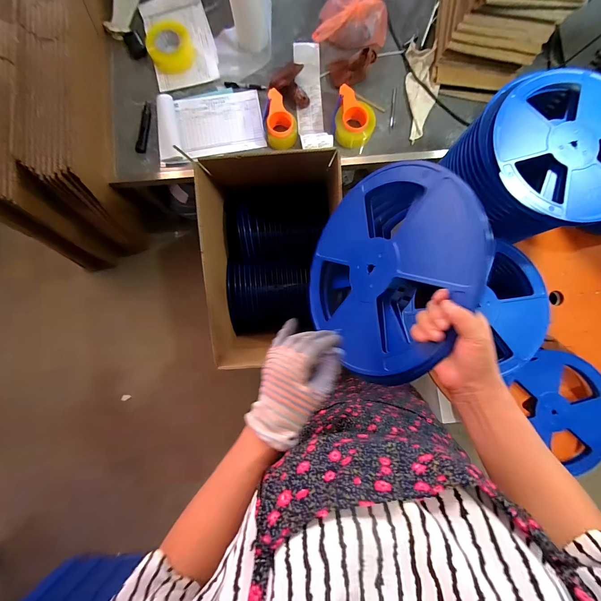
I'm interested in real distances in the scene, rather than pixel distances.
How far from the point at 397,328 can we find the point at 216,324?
573 millimetres

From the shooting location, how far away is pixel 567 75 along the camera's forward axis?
1.887 feet

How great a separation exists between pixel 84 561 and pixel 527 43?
235.3 cm

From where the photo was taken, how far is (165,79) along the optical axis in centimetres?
89.7

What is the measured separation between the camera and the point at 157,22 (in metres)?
0.914

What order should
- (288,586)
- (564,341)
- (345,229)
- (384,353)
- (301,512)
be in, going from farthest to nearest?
(564,341)
(345,229)
(384,353)
(301,512)
(288,586)

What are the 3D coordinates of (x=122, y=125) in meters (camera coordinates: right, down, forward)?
(-0.556, -0.547, 0.889)

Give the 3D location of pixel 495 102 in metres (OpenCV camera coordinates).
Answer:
(0.407, -0.413, 0.594)

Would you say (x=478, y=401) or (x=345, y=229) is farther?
(x=345, y=229)

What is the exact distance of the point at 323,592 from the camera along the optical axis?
177 mm

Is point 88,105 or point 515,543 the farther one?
point 88,105

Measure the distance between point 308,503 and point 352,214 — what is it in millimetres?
430

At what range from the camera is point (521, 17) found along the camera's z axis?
72.2 centimetres

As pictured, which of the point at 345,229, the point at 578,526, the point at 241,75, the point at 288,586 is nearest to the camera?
the point at 288,586

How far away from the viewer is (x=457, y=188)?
1.189 ft

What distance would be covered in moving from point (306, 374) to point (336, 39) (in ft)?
3.590

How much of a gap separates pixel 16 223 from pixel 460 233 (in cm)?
109.3

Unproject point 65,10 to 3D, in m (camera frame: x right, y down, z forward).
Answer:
(-0.596, -0.734, 0.721)

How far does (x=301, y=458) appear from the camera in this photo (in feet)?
0.923

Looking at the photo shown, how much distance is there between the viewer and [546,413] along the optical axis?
736 millimetres

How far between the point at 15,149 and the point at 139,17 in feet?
2.049

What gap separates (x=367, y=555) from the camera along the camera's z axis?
0.196m
